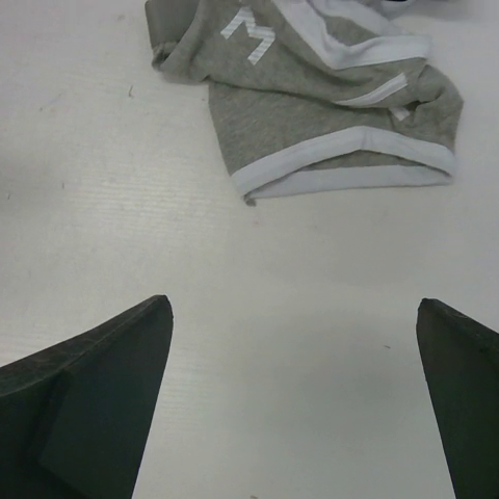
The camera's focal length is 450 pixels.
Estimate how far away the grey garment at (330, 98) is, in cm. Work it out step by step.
True size ≈ 19.1 cm
Edge pixels: (210, 98), (460, 98)
Size in the image = 460 - 210 = 250 px
Distance from the camera = focal length * true size / size in the image = 450 * 19.1 / 250 = 34.4 cm
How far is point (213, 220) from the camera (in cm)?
35.0
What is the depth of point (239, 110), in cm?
34.5
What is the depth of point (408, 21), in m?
0.376
